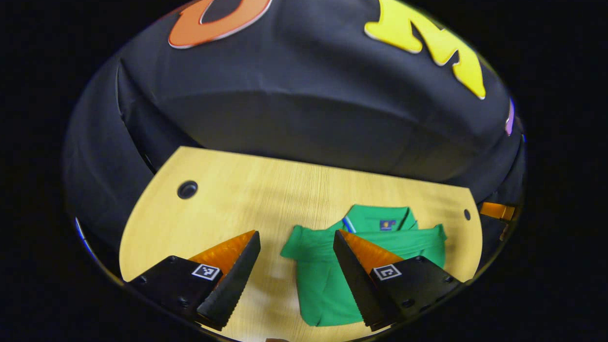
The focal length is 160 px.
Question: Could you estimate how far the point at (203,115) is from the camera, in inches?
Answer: The point at (203,115) sits about 10.9 in away.

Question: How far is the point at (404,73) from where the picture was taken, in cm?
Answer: About 19.4 cm.

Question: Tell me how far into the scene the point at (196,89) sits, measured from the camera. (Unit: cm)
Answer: The depth is 21.4 cm.

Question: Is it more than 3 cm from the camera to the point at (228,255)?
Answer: yes

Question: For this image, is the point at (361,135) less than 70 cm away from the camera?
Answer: yes

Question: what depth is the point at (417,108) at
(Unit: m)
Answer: 0.235 m, roughly.

